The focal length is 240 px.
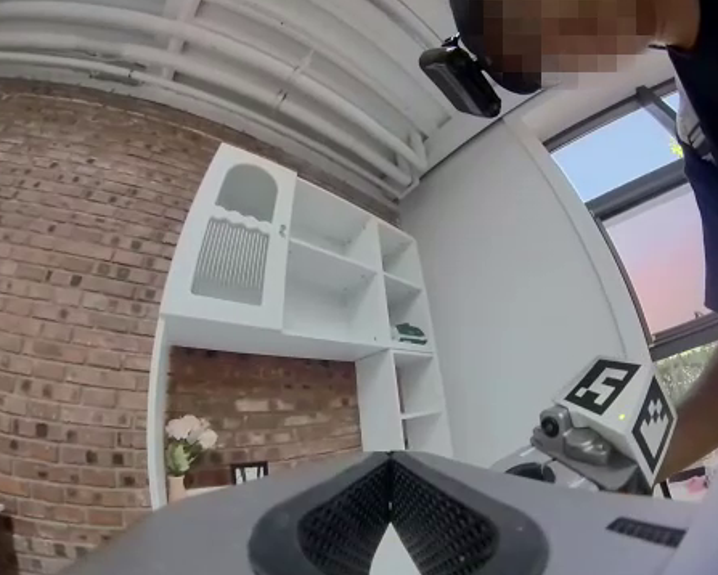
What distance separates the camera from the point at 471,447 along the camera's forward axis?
3.408 feet

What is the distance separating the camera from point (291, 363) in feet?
3.242

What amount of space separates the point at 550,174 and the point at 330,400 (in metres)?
1.741

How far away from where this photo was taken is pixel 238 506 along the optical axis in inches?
2.02

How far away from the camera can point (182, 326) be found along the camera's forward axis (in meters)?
0.578

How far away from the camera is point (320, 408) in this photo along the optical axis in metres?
0.965

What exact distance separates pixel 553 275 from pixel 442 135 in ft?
4.807

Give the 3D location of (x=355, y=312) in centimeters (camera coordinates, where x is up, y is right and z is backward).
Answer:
(-11.5, -1.6, -112.7)

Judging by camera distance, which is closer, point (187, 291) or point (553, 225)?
point (187, 291)

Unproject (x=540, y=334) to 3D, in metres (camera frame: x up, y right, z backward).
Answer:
(-0.210, 0.884, -0.970)

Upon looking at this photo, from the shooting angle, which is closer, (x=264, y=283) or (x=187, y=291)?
(x=187, y=291)

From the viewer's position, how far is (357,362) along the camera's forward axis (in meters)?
1.056

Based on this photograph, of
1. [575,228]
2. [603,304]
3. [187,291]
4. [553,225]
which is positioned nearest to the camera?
[187,291]

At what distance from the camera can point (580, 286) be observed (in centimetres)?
87.8

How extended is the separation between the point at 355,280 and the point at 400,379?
0.572 metres

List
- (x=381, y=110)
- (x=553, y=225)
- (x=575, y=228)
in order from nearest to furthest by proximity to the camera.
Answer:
(x=575, y=228)
(x=553, y=225)
(x=381, y=110)

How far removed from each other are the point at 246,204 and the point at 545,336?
54.17 inches

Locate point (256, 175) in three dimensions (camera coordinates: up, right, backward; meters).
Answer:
(0.422, -0.387, -0.874)

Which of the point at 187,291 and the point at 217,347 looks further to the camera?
the point at 217,347

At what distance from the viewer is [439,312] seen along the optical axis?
58.63 inches

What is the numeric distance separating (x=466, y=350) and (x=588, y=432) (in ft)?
4.120

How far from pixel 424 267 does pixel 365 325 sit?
84.7cm

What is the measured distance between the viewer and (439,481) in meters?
0.066
